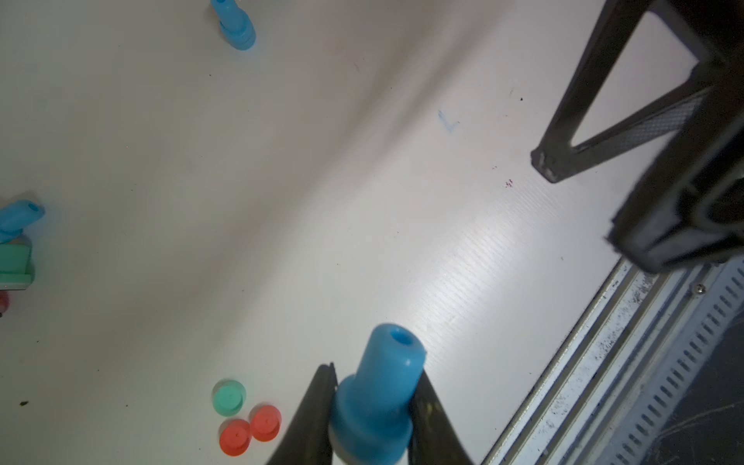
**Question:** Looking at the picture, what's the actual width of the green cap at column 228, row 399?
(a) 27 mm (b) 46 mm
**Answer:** (a) 27 mm

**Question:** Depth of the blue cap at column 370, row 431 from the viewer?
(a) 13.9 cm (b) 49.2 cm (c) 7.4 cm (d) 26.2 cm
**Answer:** (c) 7.4 cm

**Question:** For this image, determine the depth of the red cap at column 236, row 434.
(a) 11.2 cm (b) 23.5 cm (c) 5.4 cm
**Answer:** (b) 23.5 cm

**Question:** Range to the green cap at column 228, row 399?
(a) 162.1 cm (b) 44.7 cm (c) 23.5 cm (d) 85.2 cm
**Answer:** (c) 23.5 cm

